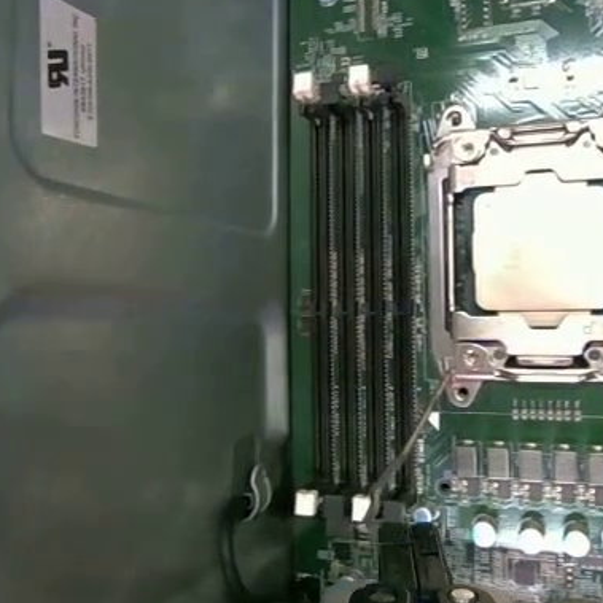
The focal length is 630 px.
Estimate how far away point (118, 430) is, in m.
0.15
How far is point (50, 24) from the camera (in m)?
0.13
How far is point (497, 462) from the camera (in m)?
0.20
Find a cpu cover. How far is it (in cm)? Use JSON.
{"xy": [544, 158], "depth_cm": 20.2}
